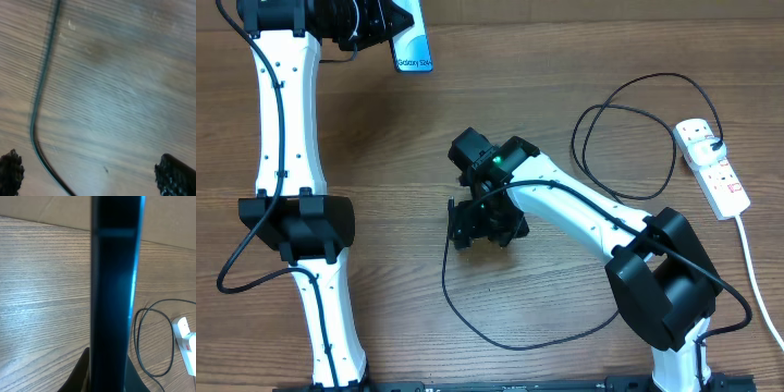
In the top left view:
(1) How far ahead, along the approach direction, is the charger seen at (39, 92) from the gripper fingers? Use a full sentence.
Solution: Looking down the gripper's axis, the fingertips are behind the charger seen at (39, 92) by 7cm.
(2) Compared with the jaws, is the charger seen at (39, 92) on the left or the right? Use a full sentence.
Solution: The lateral correction needed for the charger seen at (39, 92) is to the left.
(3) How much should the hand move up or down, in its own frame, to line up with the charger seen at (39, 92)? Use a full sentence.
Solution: For the arm to point straight at the charger seen at (39, 92), its up/down shift in the gripper's own frame is 1cm up.
